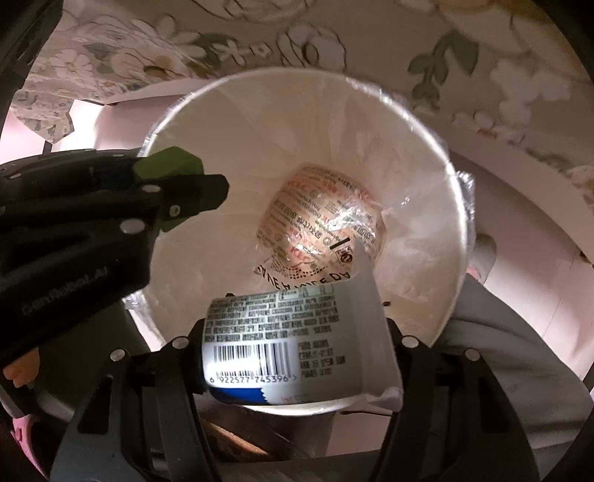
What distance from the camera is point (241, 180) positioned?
0.918 ft

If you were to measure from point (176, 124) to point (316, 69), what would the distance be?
0.112 m

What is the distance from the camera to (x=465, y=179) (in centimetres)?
8.5

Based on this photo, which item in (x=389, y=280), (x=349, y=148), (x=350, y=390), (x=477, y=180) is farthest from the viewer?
(x=477, y=180)

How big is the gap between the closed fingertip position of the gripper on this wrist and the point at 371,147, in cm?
13.2

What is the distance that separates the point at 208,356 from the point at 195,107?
163 millimetres

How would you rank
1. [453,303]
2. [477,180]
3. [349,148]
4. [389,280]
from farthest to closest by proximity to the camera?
[477,180] → [389,280] → [349,148] → [453,303]

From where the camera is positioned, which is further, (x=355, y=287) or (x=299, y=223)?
(x=299, y=223)

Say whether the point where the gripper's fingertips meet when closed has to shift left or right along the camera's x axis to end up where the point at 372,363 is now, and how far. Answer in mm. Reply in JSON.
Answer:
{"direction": "right", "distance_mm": 23}

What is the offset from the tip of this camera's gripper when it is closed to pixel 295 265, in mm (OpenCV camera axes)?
(0, 2, 261)

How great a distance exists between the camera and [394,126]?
0.107 m

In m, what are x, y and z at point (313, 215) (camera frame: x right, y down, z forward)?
(0.033, -0.047, 0.392)

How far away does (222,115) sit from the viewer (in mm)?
156

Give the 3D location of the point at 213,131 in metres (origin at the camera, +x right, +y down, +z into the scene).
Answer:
(-0.071, -0.097, 0.173)

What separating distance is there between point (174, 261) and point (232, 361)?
172mm

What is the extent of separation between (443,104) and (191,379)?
167mm

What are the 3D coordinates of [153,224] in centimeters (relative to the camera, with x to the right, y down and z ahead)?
(-4.5, -0.6, 6.2)

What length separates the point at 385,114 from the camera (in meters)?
0.103

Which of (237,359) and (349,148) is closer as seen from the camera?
(237,359)

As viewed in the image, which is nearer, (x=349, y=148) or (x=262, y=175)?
(x=349, y=148)

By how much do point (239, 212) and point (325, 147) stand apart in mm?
149

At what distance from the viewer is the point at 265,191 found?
0.354m

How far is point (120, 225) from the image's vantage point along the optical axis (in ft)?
0.149

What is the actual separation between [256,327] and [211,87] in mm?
152

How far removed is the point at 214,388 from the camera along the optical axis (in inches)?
2.44

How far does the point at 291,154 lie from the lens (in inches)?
10.89

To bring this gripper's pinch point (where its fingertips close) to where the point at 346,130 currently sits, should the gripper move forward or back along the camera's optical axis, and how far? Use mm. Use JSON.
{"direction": "forward", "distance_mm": 34}
